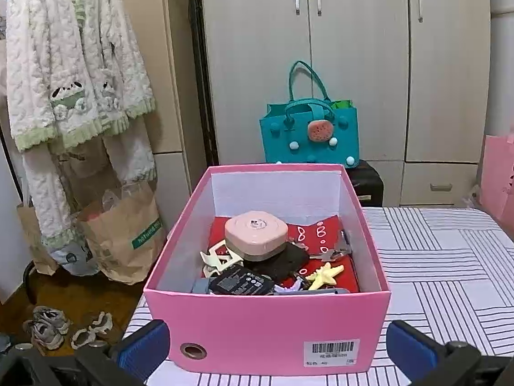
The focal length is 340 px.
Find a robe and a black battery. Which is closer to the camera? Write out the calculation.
Robe: pixel (75, 90), depth ≈ 82.5 cm
Black battery: pixel (241, 285), depth ≈ 39.2 cm
Compare the depths: 39.2 < 82.5
Closer: black battery
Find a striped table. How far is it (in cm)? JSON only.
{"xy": [475, 291], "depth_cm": 40.7}
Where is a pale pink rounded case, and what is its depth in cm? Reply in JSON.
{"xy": [255, 234], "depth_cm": 42.3}
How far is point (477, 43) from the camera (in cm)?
94.2
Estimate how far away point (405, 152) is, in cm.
121.1
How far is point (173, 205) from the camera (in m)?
1.49
